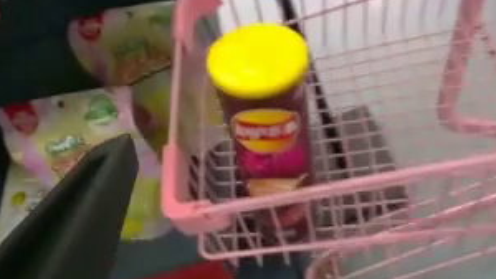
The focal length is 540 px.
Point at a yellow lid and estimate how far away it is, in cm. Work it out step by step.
Pixel: (260, 55)
Edge pixels: (208, 69), (306, 53)
Size in the image = sqrt((306 - 208)^2 + (69 - 53)^2) = 99 px
Real size: about 6.7 cm
Distance = focal length * real size / size in the image = 540 * 6.7 / 99 = 36.5 cm
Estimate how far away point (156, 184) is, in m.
0.629
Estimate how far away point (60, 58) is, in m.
0.731
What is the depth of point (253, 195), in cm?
45.8
